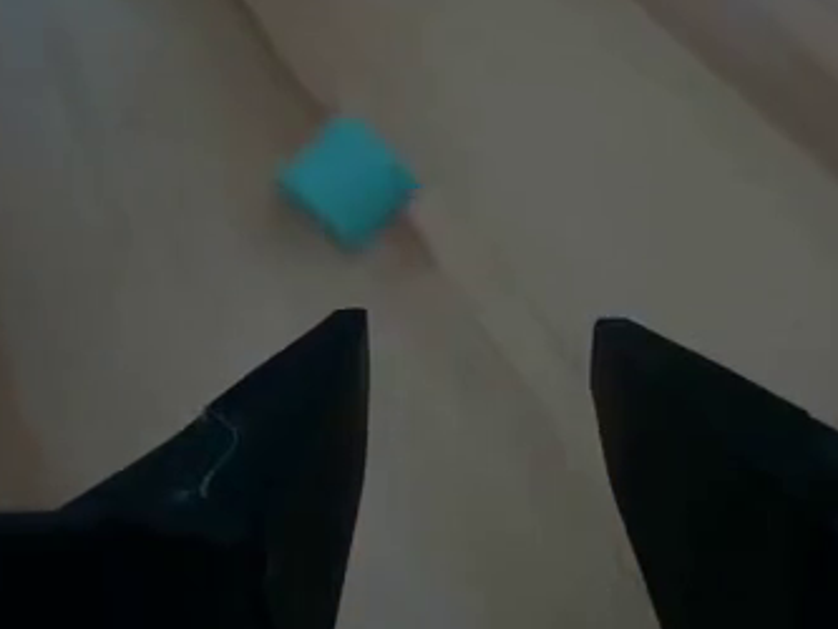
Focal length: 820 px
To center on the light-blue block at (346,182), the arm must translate left.
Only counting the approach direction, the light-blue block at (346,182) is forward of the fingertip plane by 13.7 centimetres.
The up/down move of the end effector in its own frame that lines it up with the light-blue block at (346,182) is 2.4 centimetres down.
